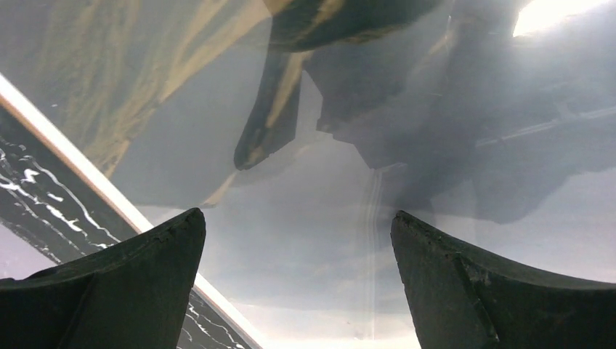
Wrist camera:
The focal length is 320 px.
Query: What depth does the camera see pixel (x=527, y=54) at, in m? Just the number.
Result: 0.098
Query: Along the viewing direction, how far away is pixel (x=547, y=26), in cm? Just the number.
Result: 9.2
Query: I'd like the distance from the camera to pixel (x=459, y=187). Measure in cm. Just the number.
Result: 13.2
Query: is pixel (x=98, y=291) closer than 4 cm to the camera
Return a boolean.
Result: false
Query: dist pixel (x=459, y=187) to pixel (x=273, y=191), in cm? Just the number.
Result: 8.6
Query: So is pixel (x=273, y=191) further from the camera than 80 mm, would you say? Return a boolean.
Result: true
